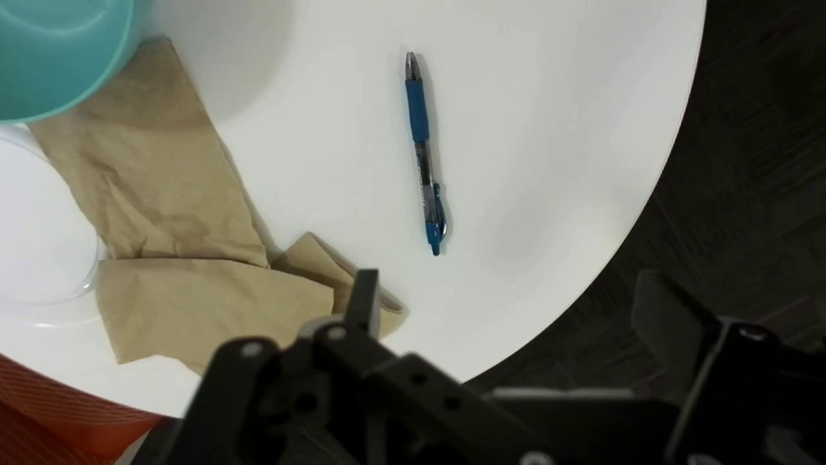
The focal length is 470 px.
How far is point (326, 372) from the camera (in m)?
0.111
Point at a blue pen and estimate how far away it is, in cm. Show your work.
Location: (423, 154)
Opposite edges: (409, 52), (440, 252)
Size in the image = sqrt((440 - 409)^2 + (252 - 52)^2) = 202 px
Actual size: about 14.4 cm
Depth = focal length * actual size / size in the image = 470 * 14.4 / 202 = 33.5 cm
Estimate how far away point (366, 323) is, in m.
0.125
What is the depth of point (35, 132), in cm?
30.1
